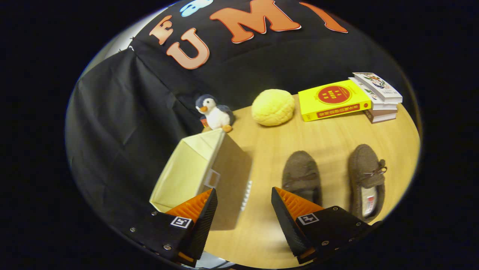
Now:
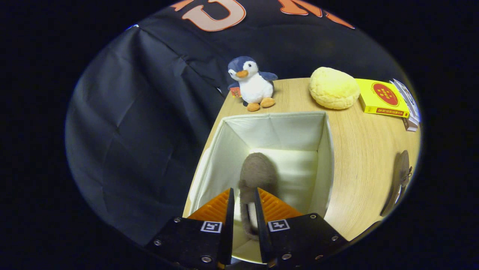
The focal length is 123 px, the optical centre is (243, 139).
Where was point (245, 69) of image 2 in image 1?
[205, 105]
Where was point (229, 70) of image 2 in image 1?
[196, 107]
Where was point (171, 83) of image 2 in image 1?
[165, 115]
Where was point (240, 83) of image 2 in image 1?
[205, 115]
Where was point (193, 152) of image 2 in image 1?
hidden
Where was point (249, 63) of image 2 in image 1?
[207, 100]
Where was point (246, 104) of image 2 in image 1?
hidden
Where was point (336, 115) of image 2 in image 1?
[275, 131]
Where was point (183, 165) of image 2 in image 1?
hidden
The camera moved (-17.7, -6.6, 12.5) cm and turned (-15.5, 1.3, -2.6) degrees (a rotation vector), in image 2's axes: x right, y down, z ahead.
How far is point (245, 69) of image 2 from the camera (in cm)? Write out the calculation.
Match in image 1: (205, 105)
Lens distortion: too large to triangulate
Depth by eye ~ 31.4 cm
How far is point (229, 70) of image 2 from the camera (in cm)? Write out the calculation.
Match in image 1: (196, 107)
Lens distortion: too large to triangulate
Depth by eye ~ 32.9 cm
